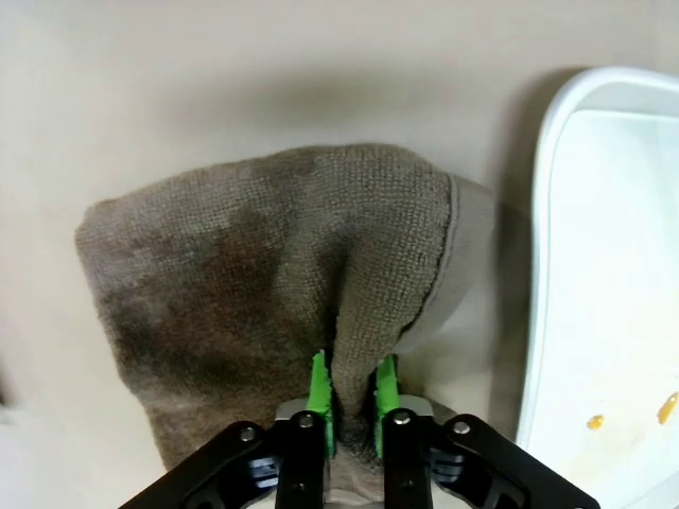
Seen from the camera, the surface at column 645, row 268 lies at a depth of 16 cm.
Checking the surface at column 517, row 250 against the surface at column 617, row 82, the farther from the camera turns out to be the surface at column 517, row 250.
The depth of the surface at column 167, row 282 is 14 cm.
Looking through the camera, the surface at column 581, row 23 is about 12 cm away.
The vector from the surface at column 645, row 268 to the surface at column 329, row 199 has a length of 17 cm.
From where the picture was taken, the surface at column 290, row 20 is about 12 cm away.
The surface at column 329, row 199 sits 13 cm from the camera.
